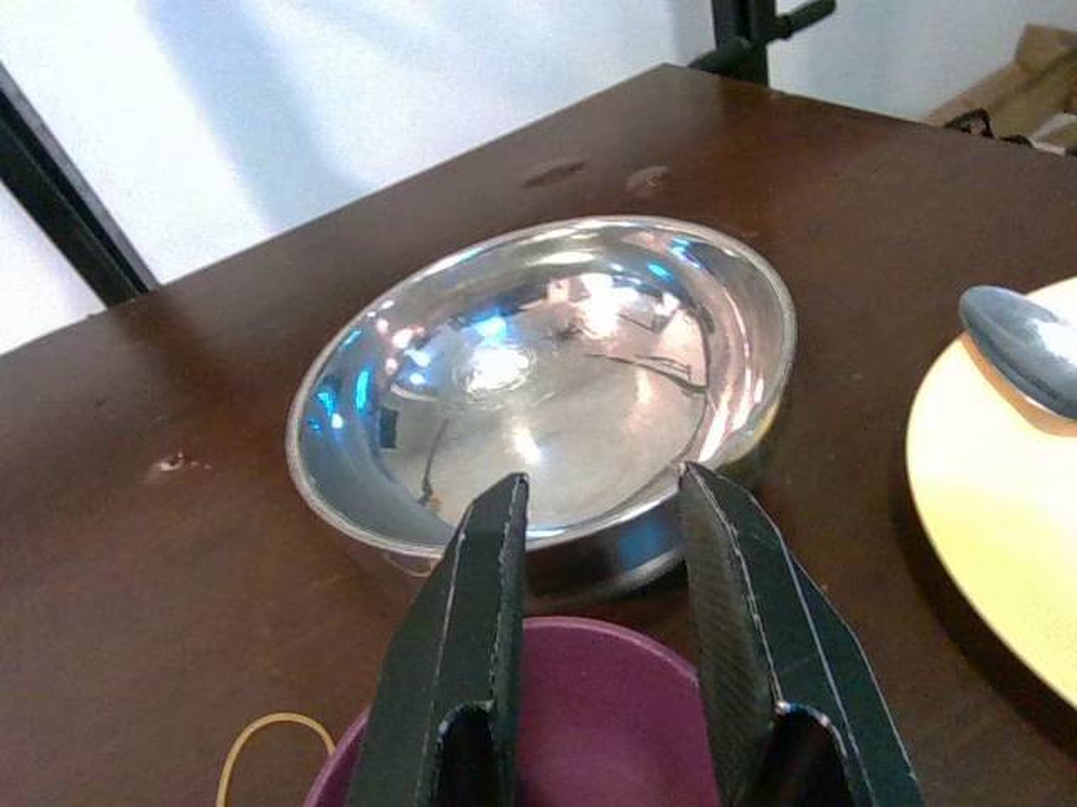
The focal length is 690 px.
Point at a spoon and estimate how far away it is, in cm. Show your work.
Position in the image: (1022, 337)
Edges: (1007, 378), (1046, 309)
Span in pixels = √((1046 − 1007)² + (378 − 309)²) = 79 px
Physical span ≈ 2.9 cm
Distance = focal length × physical span ÷ span in pixels = 690 × 2.9 ÷ 79 = 25.3 cm
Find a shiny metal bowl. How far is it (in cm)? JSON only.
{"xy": [589, 353], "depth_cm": 29.4}
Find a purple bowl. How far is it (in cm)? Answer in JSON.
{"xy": [636, 696], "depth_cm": 16.6}
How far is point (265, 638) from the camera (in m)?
0.269
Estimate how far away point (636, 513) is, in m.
0.188
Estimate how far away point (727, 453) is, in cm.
20.5
